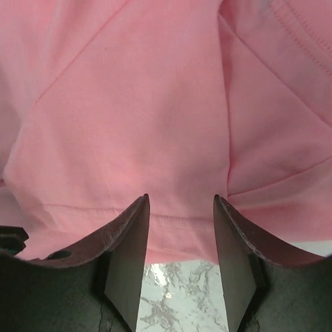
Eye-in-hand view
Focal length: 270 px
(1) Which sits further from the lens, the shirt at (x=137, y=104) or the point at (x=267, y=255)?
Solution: The shirt at (x=137, y=104).
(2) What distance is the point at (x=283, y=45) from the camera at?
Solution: 0.136 m.
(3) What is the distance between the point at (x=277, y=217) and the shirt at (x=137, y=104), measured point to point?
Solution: 0.114 m.
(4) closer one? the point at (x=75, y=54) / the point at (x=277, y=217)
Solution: The point at (x=277, y=217).
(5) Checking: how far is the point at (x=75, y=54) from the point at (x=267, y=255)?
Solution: 0.194 m.
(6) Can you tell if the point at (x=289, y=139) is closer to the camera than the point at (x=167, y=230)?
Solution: Yes.
